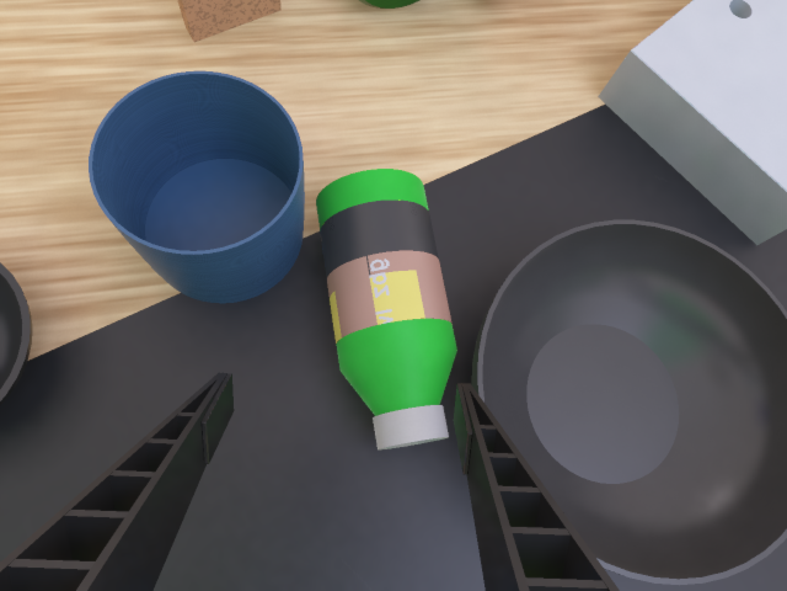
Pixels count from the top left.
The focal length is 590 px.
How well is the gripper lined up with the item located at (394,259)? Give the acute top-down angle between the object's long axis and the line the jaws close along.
78°
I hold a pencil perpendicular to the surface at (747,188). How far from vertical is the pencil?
90°
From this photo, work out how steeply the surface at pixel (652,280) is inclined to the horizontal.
47°
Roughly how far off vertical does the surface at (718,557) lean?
11°
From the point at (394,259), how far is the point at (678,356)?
0.154m
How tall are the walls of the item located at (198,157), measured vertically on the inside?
0.062m
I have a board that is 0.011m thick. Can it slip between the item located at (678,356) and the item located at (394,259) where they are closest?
no
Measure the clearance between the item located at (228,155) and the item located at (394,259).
0.005m
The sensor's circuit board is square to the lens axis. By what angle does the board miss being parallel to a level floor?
19°
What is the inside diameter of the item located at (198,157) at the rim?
0.077m
